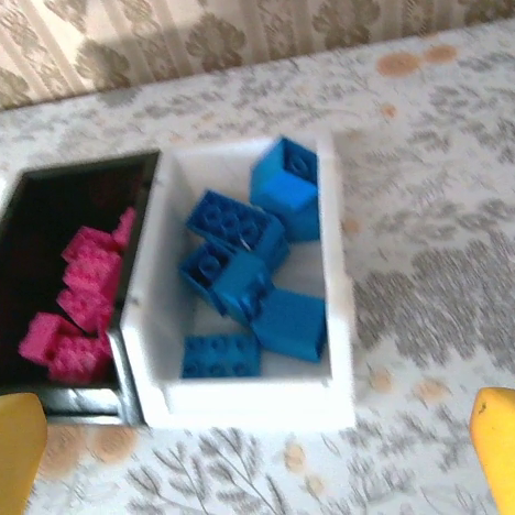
**On a slide of this picture viewed from its reverse side, which way from the pink lego at (47, 328) is the blue brick at (223, 220), right or left?
(A) right
(B) left**
B

**To line the blue lego at (211, 355) up horizontally with the pink lego at (47, 328) in the image, which way should it not slide, left or right?
(A) left
(B) right**
B

**If the picture were gradually cropped from its right side, which of the blue brick at (223, 220) or the magenta brick at (81, 306) would survive longer?
(A) the blue brick
(B) the magenta brick**
B

**A hand sweeping in sideways from the left side of the frame would come level with which one first, the blue lego at (211, 355) or the magenta brick at (81, 306)?
(A) the blue lego
(B) the magenta brick**
B

